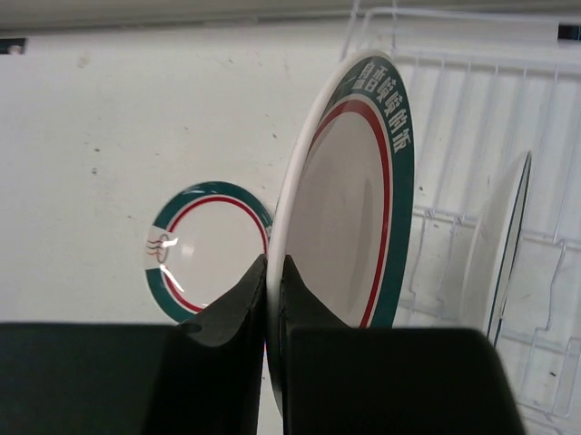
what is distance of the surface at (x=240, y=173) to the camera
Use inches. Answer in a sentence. Seen from the camera, the surface at (x=240, y=173) lies at a depth of 19.8 in.
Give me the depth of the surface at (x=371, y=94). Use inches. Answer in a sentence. The distance between the lens and the surface at (x=371, y=94) is 7.8 in.
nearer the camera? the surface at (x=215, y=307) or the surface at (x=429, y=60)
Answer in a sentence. Checking the surface at (x=215, y=307) against the surface at (x=429, y=60), the one with less depth is the surface at (x=215, y=307).
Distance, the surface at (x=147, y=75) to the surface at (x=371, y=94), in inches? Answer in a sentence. The vector from the surface at (x=147, y=75) to the surface at (x=371, y=94) has a length of 19.7 in.
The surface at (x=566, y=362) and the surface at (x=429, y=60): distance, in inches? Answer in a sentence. The distance from the surface at (x=566, y=362) to the surface at (x=429, y=60) is 15.0 in.
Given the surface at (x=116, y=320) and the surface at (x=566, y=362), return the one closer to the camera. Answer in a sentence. Between the surface at (x=116, y=320) and the surface at (x=566, y=362), the one that comes first in depth is the surface at (x=566, y=362).
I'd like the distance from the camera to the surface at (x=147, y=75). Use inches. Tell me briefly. The surface at (x=147, y=75) sits 22.7 in from the camera.
